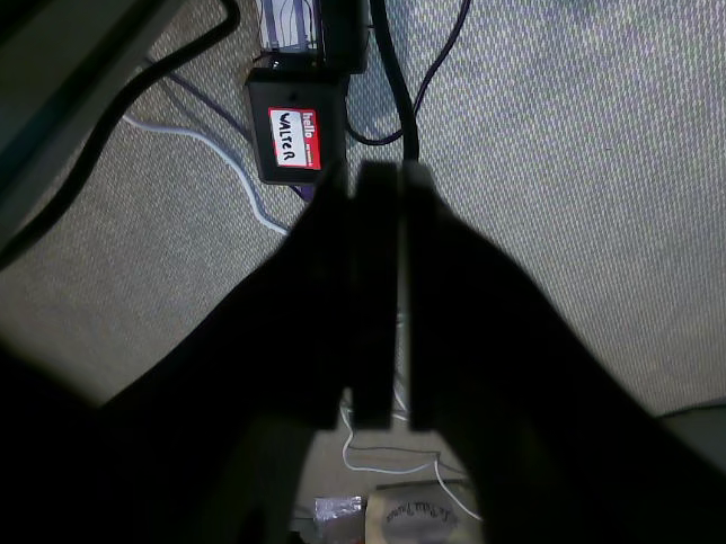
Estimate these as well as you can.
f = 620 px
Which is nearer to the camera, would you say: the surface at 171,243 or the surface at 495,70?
The surface at 495,70.
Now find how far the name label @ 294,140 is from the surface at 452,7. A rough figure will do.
21 centimetres.
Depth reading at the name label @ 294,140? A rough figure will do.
67 centimetres.
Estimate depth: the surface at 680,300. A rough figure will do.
88 centimetres.
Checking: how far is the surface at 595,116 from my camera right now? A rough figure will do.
69 centimetres.
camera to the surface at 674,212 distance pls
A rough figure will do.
77 centimetres.
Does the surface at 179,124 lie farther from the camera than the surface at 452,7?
Yes.
